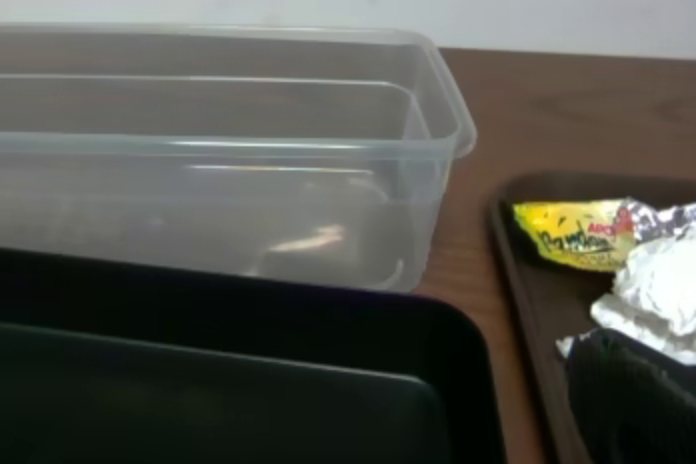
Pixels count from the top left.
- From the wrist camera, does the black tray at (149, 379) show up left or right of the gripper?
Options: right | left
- left
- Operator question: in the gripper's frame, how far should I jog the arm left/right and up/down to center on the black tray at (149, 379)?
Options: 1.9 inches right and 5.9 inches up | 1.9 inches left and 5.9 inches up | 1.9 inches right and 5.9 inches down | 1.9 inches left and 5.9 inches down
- 1.9 inches left and 5.9 inches down
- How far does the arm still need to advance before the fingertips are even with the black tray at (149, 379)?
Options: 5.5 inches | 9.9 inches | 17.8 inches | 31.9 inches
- 5.5 inches
